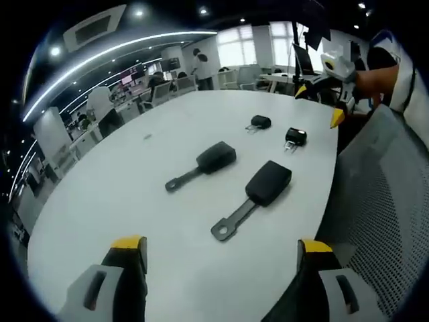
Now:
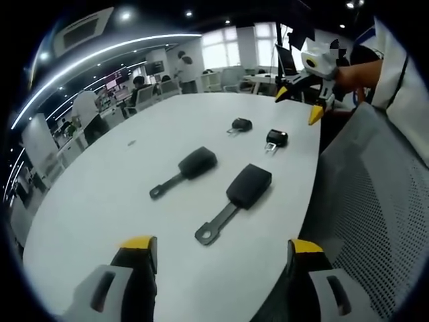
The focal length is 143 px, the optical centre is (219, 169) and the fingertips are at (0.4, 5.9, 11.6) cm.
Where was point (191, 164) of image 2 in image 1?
[209, 159]
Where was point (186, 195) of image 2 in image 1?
[202, 190]
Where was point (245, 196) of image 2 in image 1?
[264, 193]
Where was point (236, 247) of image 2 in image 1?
[253, 244]
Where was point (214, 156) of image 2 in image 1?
[233, 151]
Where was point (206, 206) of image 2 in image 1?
[223, 202]
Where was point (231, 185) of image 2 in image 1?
[250, 181]
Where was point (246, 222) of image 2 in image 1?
[264, 219]
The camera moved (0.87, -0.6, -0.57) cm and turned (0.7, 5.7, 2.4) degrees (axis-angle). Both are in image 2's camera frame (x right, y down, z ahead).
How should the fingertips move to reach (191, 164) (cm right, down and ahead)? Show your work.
Same point in image 1: (209, 159)
Lens distortion: small
Corrected for the turn = (209, 159) rotated by (-0.7, -5.7, -2.4) degrees = (194, 161)
Disparity in x = 194 - 191 = 3 px, too small to triangulate
Depth by eye ≈ 28.3 cm
Right of the camera ≈ -5.7 cm
Down from the camera ≈ -1.0 cm
Offset = (right, down, depth) - fingertips = (-5.7, -1.0, 28.3) - (0.4, 5.9, 11.6) = (-6.1, -6.9, 16.7) cm
Between the fingers? no
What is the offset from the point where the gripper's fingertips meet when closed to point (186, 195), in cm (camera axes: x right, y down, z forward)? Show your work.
Same point in image 1: (202, 190)
Lens distortion: small
Corrected for the turn = (202, 190) rotated by (-0.7, -5.7, -2.4) degrees = (188, 193)
Disparity in x = 188 - 186 = 2 px, too small to triangulate
Depth by eye ≈ 25.3 cm
Right of the camera ≈ -6.2 cm
Down from the camera ≈ 4.7 cm
Offset = (right, down, depth) - fingertips = (-6.2, 4.7, 25.3) - (0.4, 5.9, 11.6) = (-6.6, -1.2, 13.7) cm
Between the fingers? no
